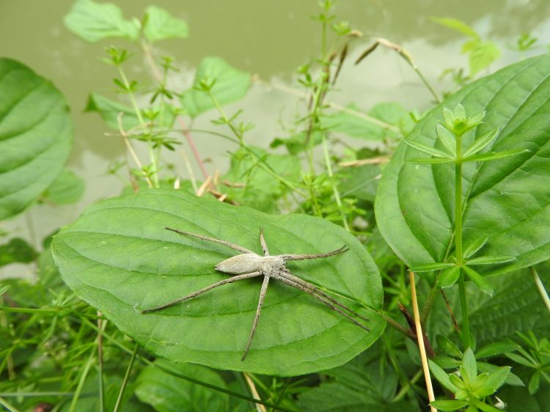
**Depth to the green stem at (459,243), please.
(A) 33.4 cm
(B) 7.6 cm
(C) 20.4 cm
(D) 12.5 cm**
(B) 7.6 cm

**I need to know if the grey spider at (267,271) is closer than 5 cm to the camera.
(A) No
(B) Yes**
(A) No

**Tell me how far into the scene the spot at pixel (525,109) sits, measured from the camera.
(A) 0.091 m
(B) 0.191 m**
(A) 0.091 m

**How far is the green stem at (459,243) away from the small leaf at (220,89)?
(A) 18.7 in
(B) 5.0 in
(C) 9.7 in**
(B) 5.0 in

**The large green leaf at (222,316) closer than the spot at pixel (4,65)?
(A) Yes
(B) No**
(A) Yes

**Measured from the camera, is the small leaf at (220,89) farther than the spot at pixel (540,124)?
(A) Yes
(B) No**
(A) Yes

